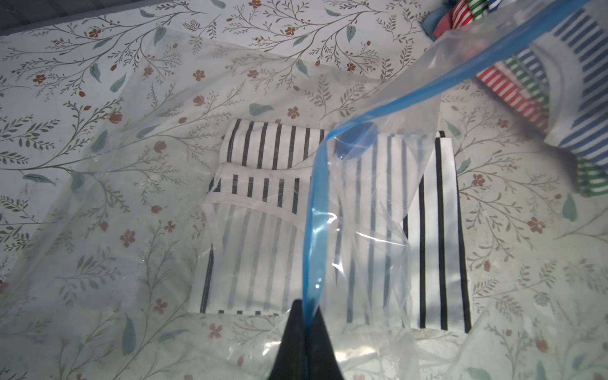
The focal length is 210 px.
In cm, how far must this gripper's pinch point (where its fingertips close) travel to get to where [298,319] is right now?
1.6

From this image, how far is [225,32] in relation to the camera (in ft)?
1.040

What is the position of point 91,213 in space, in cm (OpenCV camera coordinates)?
(-24.1, 2.6, 24.2)

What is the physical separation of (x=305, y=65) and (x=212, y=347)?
0.335 meters

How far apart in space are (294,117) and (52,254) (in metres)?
0.305

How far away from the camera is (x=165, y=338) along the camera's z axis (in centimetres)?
20.9

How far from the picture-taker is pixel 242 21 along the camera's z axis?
0.324 metres

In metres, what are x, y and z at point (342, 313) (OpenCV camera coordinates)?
(0.039, 0.118, 0.216)

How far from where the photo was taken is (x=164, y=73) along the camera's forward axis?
0.295m

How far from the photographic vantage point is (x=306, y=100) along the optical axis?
0.287 metres

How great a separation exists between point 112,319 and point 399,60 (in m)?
0.453

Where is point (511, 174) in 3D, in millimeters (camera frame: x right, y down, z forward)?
(256, -17, 263)

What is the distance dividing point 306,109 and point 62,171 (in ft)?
1.000

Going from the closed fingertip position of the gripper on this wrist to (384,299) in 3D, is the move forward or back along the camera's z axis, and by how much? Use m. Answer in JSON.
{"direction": "forward", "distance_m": 0.127}

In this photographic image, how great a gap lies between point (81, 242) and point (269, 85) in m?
0.278

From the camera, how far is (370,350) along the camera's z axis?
210 millimetres

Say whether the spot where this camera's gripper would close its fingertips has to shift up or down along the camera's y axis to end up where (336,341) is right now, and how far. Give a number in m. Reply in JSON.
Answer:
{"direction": "down", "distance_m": 0.090}

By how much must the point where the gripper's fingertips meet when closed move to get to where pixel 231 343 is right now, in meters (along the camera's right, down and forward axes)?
(-0.071, 0.092, 0.114)

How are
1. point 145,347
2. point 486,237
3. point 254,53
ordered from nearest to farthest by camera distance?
point 145,347 → point 486,237 → point 254,53

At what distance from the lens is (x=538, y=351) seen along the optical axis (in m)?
0.213

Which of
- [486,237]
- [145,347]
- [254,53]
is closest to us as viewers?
[145,347]

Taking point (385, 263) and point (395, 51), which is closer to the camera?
point (385, 263)

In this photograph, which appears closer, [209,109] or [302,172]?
[302,172]

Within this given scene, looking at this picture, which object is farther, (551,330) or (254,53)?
(254,53)

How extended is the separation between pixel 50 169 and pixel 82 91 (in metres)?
0.105

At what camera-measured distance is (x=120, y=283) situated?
22.2 cm

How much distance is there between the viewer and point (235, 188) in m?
0.251
